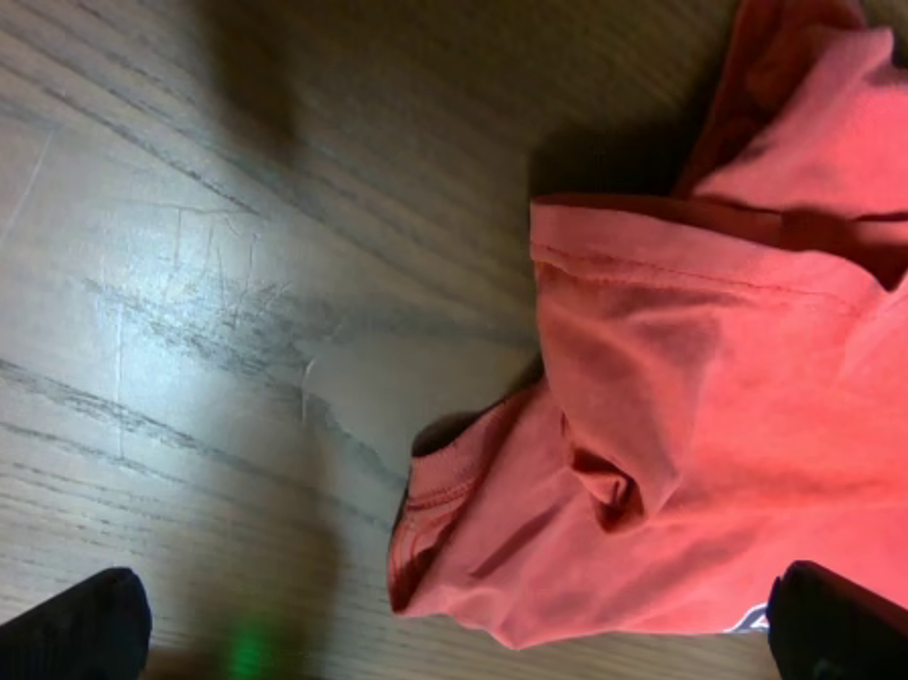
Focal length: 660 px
Please estimate how far the red fabric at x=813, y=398 lies ahead of the gripper tips along its pointing axis. In mm, please. Just the number.
119
Is it a move to the right to line the TCP up with the red fabric?
yes
